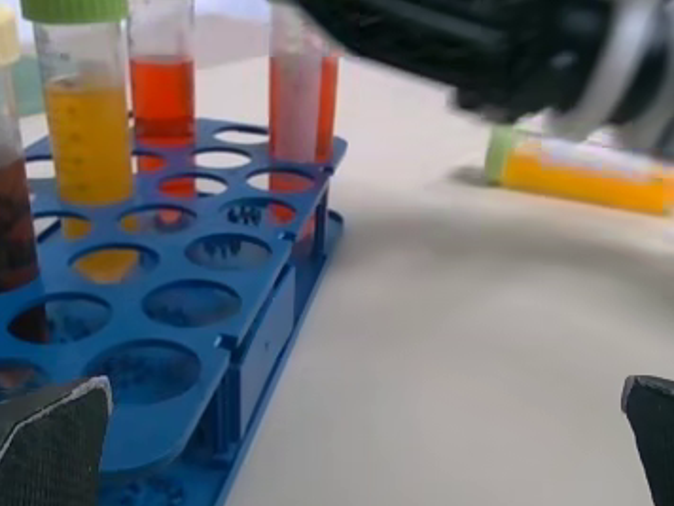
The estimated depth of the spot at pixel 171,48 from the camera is 329 mm.
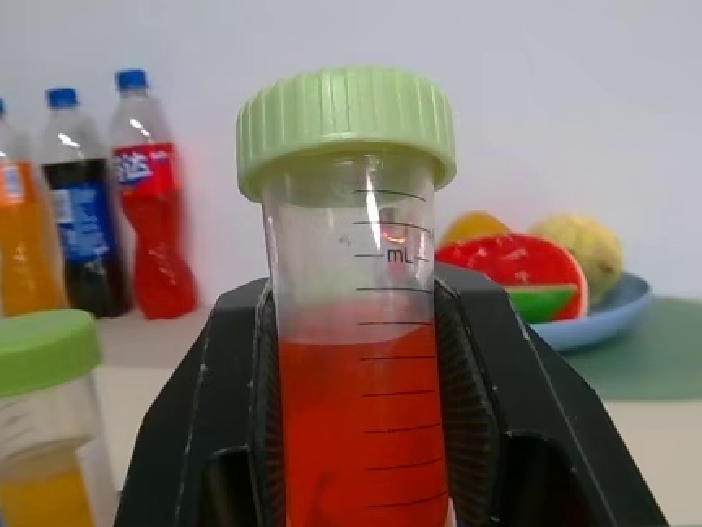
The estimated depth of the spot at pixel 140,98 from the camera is 640 mm.
